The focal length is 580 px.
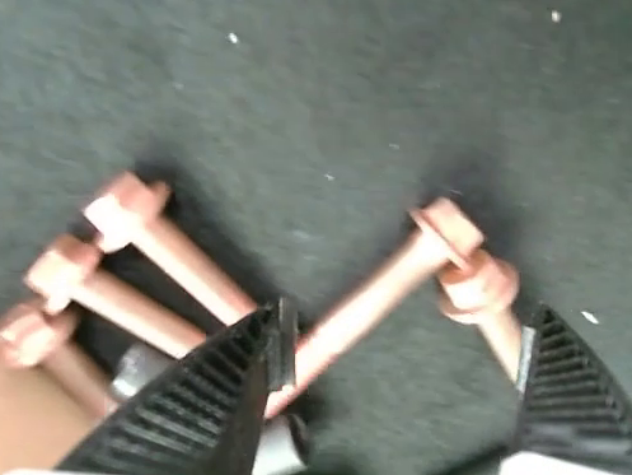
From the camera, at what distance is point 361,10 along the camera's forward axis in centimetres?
12.2

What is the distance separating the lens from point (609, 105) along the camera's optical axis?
0.433 feet

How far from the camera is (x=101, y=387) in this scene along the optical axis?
0.17 m

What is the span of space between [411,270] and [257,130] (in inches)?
2.11

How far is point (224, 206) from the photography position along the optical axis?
14.7 cm

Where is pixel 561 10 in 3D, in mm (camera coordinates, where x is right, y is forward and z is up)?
(53, 122, 49)

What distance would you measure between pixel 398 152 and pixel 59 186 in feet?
0.28

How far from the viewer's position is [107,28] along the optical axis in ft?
0.41

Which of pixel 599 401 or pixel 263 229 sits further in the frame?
pixel 263 229

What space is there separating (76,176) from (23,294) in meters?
0.04

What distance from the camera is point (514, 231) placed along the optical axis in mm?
150

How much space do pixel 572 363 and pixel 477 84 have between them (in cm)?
6.4

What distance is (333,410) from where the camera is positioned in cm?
18.2

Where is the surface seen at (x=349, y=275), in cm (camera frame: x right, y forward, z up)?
(0.9, 15.7, -1.0)

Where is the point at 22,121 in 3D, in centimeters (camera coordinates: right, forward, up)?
(-6.8, 13.7, 2.7)

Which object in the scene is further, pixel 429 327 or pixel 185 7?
pixel 429 327

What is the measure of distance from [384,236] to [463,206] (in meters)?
0.02

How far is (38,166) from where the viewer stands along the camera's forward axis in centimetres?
14.2

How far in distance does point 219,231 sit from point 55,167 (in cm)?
4.2

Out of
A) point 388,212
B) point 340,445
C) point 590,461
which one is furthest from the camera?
point 340,445

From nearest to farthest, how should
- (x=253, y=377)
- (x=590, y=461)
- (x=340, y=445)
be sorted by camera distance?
(x=590, y=461) < (x=253, y=377) < (x=340, y=445)

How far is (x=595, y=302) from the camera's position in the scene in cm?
16.0

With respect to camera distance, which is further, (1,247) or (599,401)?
(1,247)
